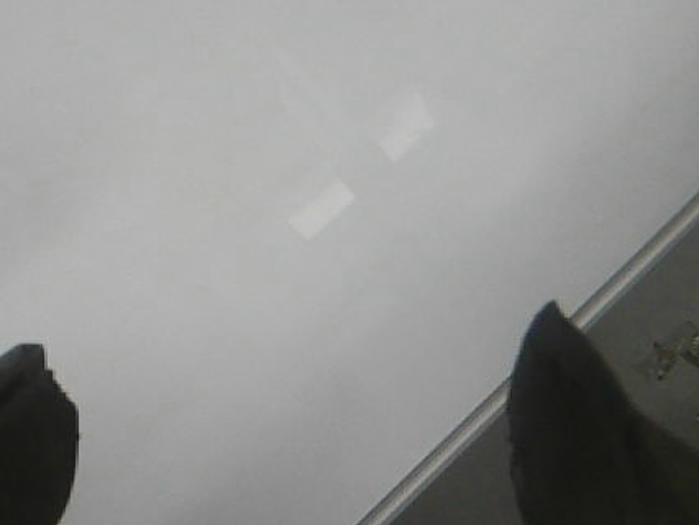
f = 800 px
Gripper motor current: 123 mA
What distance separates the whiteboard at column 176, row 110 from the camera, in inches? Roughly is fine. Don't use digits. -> Eleven inches
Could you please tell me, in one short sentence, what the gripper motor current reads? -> The gripper motor current reads 123 mA.
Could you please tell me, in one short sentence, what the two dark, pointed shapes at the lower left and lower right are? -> They appear to be the gripper's fingers.
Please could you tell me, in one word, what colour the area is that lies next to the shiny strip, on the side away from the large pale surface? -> Grey
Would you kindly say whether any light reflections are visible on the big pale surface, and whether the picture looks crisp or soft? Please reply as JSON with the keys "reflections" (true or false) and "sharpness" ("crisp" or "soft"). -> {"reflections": true, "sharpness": "soft"}
